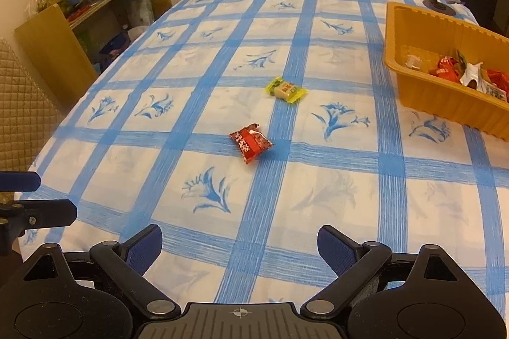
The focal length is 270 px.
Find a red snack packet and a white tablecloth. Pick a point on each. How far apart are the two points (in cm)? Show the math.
Red snack packet: at (251, 143), depth ~ 27.2 cm
White tablecloth: at (332, 188), depth ~ 24.0 cm
Offset in the image plane ~ 8.5 cm
Depth offset = 27.2 - 24.0 = 3.2 cm
Total distance = sqrt(offset in the image plane**2 + depth offset**2) = sqrt(8.5**2 + 3.2**2) = 9.1 cm
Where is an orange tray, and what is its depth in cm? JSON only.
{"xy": [451, 101], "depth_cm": 22.5}
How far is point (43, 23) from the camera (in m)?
0.69
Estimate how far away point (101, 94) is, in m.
0.43
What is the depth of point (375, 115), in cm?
27.9
